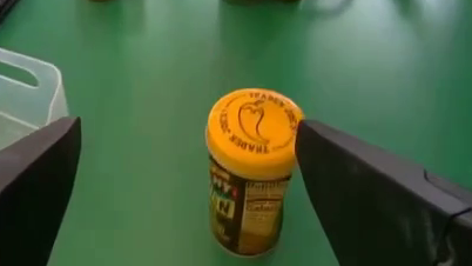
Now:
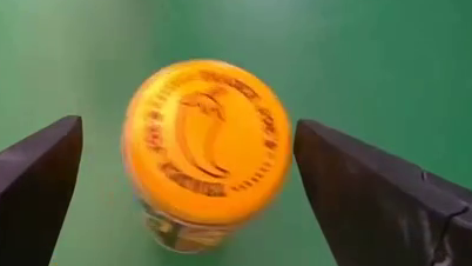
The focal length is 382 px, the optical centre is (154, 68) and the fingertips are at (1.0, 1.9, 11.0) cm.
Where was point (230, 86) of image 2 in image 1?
[268, 99]
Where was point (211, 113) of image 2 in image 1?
[256, 112]
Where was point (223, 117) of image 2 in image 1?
[263, 114]
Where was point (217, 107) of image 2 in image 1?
[258, 109]
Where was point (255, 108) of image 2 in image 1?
[283, 110]
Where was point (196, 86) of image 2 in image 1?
[246, 99]
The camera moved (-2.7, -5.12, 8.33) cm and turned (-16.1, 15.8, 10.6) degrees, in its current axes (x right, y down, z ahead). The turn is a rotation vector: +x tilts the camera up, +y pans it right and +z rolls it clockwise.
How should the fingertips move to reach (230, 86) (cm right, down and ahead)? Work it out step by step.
In image 1: (268, 99)
Lens distortion: small
With the camera's turn undone = (268, 99) rotated by (16.1, -15.8, -10.6) degrees = (154, -20)
Shift in y = -20 - 86 = -106 px
Pixels from centre = -20 - 68 = -88 px
Depth = (focal length * move down - pixels from centre * move ahead) / shift = (382 * (-5.12) - (-88) * 8.33) / (-106) = (-1955.84 - (-733.04)) / (-106) = -1222.8 / (-106) = 11.5 cm
Right of the camera = (x - centre x) * depth / focal length = (230 - 154) * 11.5 / 382 = 2.3 cm
Down from the camera = (y - centre y) * depth / focal length = (86 - 68) * 11.5 / 382 = 0.5 cm
Offset = (right, down, depth) - fingertips = (2.3, 0.5, 11.5) - (1.0, 1.9, 11.0) = (1.3, -1.4, 0.5) cm
Would closing now pinch that exact spot? maybe
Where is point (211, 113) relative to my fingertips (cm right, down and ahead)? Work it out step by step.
In image 1: (256, 112)
Lens distortion: small
With the camera's turn undone = (256, 112) rotated by (16.1, -15.8, -10.6) degrees = (145, -5)
Shift in y = -5 - 113 = -118 px
Pixels from centre = -5 - 68 = -73 px
Depth = (focal length * move down - pixels from centre * move ahead) / shift = (382 * (-5.12) - (-73) * 8.33) / (-118) = (-1955.84 - (-608.09)) / (-118) = -1347.75 / (-118) = 11.4 cm
Right of the camera = (x - centre x) * depth / focal length = (211 - 154) * 11.4 / 382 = 1.7 cm
Down from the camera = (y - centre y) * depth / focal length = (113 - 68) * 11.4 / 382 = 1.3 cm
Offset = (right, down, depth) - fingertips = (1.7, 1.3, 11.4) - (1.0, 1.9, 11.0) = (0.7, -0.6, 0.4) cm
Would closing now pinch that exact spot? maybe
